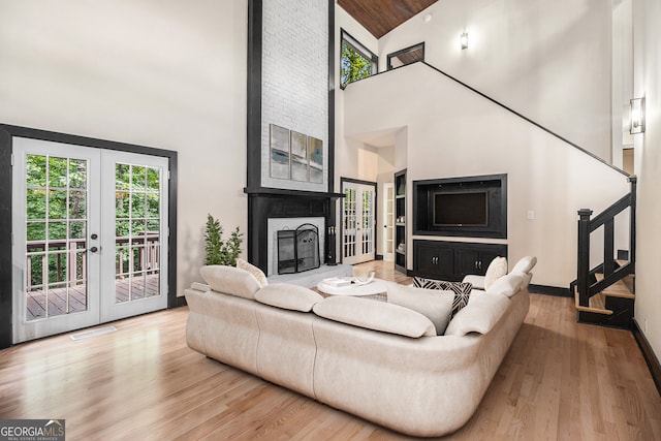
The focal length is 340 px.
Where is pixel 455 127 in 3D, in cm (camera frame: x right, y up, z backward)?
(222, 164, -605)

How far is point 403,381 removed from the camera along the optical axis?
178 cm

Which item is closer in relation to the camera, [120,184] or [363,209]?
[120,184]

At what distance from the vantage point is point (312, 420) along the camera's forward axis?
2035mm

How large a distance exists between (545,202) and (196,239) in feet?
17.2

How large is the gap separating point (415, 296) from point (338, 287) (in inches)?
59.2

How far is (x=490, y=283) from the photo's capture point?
10.5 feet

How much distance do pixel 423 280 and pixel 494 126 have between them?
4.19 meters

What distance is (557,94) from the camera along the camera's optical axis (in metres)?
6.01

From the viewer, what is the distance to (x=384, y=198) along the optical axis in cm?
880

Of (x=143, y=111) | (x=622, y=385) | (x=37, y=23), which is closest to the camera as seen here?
(x=622, y=385)

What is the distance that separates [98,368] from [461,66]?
25.9 feet

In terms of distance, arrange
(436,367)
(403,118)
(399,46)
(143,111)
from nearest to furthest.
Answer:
1. (436,367)
2. (143,111)
3. (403,118)
4. (399,46)

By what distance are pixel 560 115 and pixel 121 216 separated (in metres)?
7.01

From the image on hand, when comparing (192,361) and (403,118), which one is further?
(403,118)

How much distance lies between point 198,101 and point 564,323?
214 inches

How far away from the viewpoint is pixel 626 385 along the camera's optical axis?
8.05 feet

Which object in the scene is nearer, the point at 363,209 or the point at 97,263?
the point at 97,263

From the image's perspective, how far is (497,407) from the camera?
217 centimetres

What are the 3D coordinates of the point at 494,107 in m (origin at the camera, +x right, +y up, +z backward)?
(2.71, 1.86, -5.66)

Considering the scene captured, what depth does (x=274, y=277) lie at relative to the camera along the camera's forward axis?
18.1 feet

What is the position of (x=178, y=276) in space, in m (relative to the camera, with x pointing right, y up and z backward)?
(-2.07, -0.76, -4.65)

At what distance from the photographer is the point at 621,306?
370 cm
